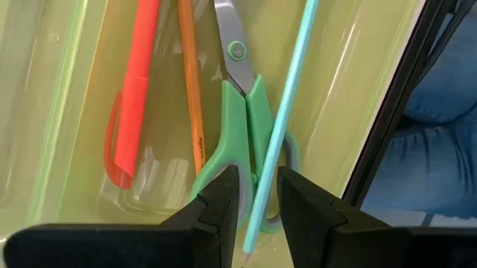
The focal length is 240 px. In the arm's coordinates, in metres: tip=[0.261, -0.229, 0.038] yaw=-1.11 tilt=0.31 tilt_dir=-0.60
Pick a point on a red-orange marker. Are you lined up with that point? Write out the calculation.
Red-orange marker: at (138, 83)
Where the gripper would land: (241, 157)
Error right in the picture ≈ -0.054 m
Error up in the picture ≈ 0.044 m
Picture right, in the arm's axes = (cos(yaw), sin(yaw)) = (cos(-1.11), sin(-1.11)) = (0.445, -0.896)
Picture up, in the arm's axes = (-sin(yaw), cos(yaw)) = (0.896, 0.445)
Move = error right × picture right + error up × picture up = -0.054 × (0.445, -0.896) + 0.044 × (0.896, 0.445) = (0.015, 0.068) m
Goal = tip + move = (0.261, -0.229) + (0.015, 0.068) = (0.276, -0.161) m
Distance to move = √(0.015² + 0.068²) = 0.070 m
Lined up (within 0.02 m)? 0.070 ≥ 0.02, so no
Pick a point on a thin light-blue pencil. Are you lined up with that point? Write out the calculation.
Thin light-blue pencil: at (287, 112)
Where the gripper would land: (241, 157)
Error right in the picture ≈ 0.030 m
Error up in the picture ≈ 0.025 m
Picture right, in the arm's axes = (cos(yaw), sin(yaw)) = (cos(-1.11), sin(-1.11)) = (0.445, -0.896)
Picture up, in the arm's axes = (-sin(yaw), cos(yaw)) = (0.896, 0.445)
Move = error right × picture right + error up × picture up = 0.030 × (0.445, -0.896) + 0.025 × (0.896, 0.445) = (0.036, -0.016) m
Goal = tip + move = (0.261, -0.229) + (0.036, -0.016) = (0.297, -0.245) m
Distance to move = √(0.036² + (-0.016)²) = 0.039 m
Lined up (within 0.02 m)? 0.039 ≥ 0.02, so no
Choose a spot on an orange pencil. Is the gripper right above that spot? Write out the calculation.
Orange pencil: at (192, 97)
Where the gripper would land: (241, 157)
Error right in the picture ≈ -0.026 m
Error up in the picture ≈ 0.035 m
Picture right, in the arm's axes = (cos(yaw), sin(yaw)) = (cos(-1.11), sin(-1.11)) = (0.445, -0.896)
Picture up, in the arm's axes = (-sin(yaw), cos(yaw)) = (0.896, 0.445)
Move = error right × picture right + error up × picture up = -0.026 × (0.445, -0.896) + 0.035 × (0.896, 0.445) = (0.020, 0.039) m
Goal = tip + move = (0.261, -0.229) + (0.020, 0.039) = (0.281, -0.190) m
Distance to move = √(0.020² + 0.039²) = 0.044 m
Lined up (within 0.02 m)? 0.044 ≥ 0.02, so no
